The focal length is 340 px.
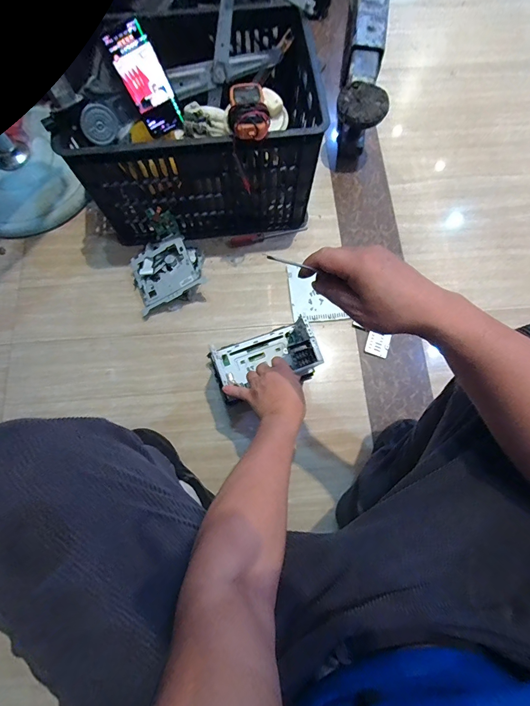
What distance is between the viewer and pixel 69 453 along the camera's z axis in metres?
0.288

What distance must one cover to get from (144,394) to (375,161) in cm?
87.2

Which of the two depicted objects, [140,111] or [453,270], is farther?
[453,270]

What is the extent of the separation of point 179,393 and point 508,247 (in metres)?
0.914

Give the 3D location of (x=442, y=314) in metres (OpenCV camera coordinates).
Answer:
(0.156, -0.034, 0.299)

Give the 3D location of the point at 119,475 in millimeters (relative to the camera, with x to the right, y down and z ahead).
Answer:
(-132, 111, 307)

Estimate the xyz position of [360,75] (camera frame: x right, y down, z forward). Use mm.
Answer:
(252, -733, 892)

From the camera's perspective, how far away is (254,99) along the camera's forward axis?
59.4cm

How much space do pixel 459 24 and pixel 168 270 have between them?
4.148 feet

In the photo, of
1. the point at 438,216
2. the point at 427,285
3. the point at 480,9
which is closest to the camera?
the point at 427,285

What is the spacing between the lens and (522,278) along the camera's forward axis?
847 millimetres

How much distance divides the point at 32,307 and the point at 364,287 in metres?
0.852

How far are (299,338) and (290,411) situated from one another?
0.955 feet

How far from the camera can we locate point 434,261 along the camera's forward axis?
0.859m

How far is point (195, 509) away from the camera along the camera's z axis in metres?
0.365

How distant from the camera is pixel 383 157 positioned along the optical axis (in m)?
0.944

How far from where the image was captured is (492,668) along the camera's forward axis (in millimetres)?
278

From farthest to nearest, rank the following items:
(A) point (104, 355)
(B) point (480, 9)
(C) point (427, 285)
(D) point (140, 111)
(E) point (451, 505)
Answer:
(B) point (480, 9) > (A) point (104, 355) > (D) point (140, 111) > (E) point (451, 505) > (C) point (427, 285)

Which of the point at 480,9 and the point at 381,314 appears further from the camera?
the point at 480,9

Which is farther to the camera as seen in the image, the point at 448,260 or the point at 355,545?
the point at 448,260

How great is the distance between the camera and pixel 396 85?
1.044m

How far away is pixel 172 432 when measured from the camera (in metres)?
0.742

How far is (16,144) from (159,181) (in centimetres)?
50.9
